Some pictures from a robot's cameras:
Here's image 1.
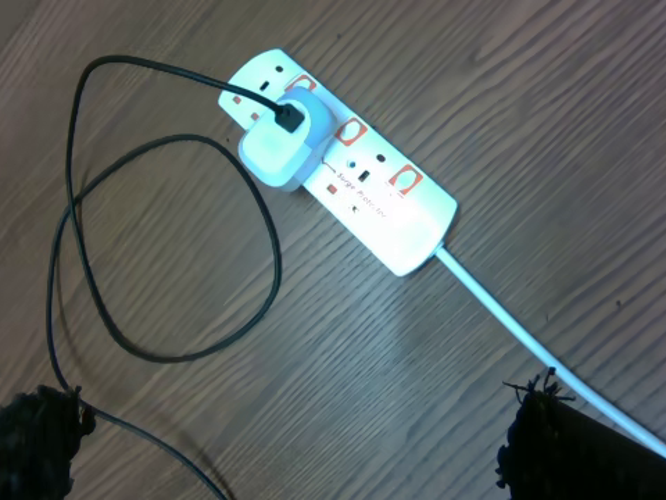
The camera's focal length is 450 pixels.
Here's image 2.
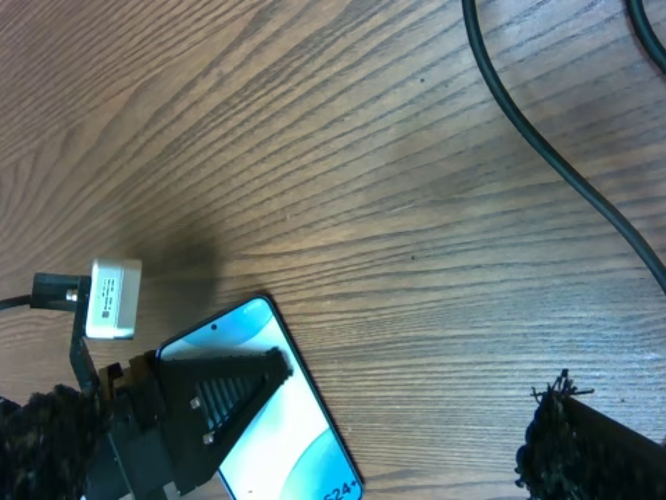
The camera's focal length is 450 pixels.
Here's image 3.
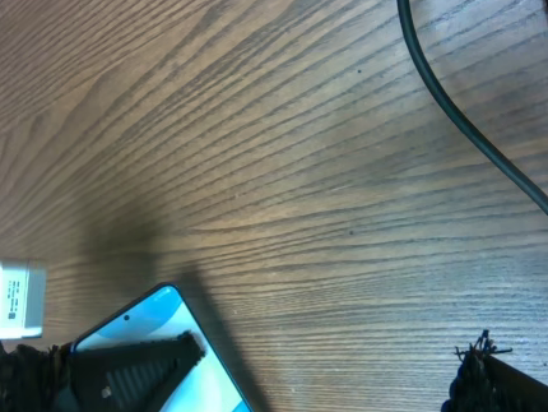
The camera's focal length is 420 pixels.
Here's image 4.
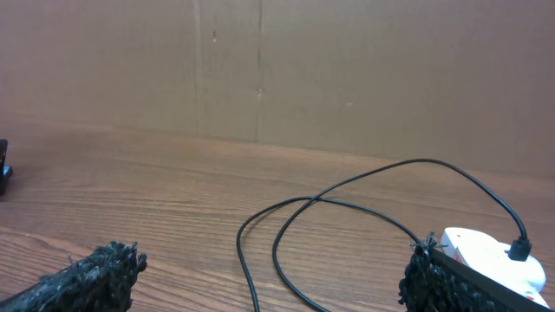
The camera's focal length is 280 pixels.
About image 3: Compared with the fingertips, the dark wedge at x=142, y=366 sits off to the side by 0.069 m left.
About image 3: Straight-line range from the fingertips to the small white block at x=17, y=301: 0.167 m.
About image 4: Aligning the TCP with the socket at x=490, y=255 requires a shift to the right.
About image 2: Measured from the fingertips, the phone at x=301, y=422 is 0.214 m away.
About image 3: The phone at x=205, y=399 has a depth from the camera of 0.277 m.
